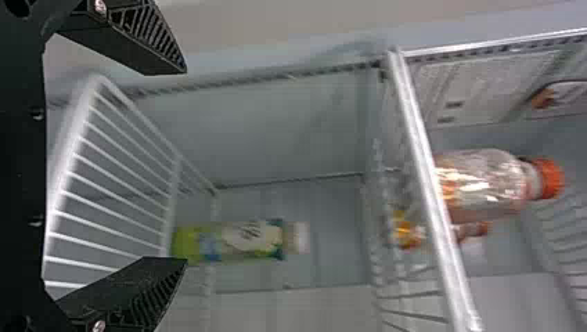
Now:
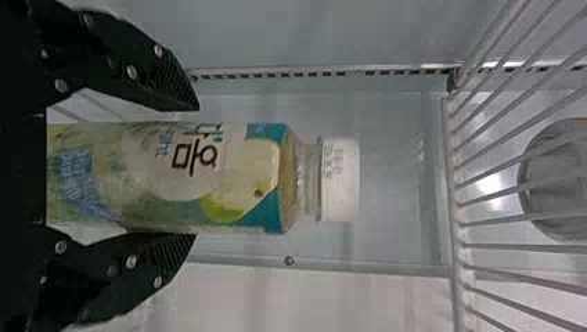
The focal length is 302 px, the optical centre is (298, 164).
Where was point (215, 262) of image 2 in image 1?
[244, 292]
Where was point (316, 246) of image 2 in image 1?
[301, 276]
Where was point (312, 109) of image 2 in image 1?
[291, 198]
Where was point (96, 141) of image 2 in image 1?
[212, 231]
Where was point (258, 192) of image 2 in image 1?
[273, 244]
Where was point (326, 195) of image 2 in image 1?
[297, 243]
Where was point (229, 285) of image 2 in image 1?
[254, 303]
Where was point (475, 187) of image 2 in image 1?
hidden
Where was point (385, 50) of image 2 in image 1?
[325, 168]
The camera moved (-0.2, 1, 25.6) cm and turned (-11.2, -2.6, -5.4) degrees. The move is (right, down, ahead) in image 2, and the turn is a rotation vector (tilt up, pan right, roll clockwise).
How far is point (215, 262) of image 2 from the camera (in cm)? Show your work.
Same point in image 1: (244, 292)
Lens distortion: small
Without the rotation = (244, 292) rotated by (11.2, 2.6, 5.4) degrees = (252, 222)
Disparity in y = 222 - 262 = -40 px
Pixels from centre = 222 - 164 = 58 px
Depth = (focal length * move down - pixels from centre * move ahead) / disparity = (302 * 1 - 58 * 25.6) / (-40) = (302 - 1484.8) / (-40) = -1182.8 / (-40) = 29.6 cm
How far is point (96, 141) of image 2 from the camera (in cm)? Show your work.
Same point in image 1: (212, 231)
Lens distortion: small
Without the rotation = (212, 231) rotated by (11.2, 2.6, 5.4) degrees = (225, 163)
Disparity in x = 225 - 96 = 129 px
Pixels from centre = 225 - 298 = -73 px
Depth = (focal length * move right - pixels from centre * move ahead) / disparity = (302 * (-0.2) - (-73) * 25.6) / 129 = (-60.4 - (-1868.8)) / 129 = 1808.4 / 129 = 14.0 cm
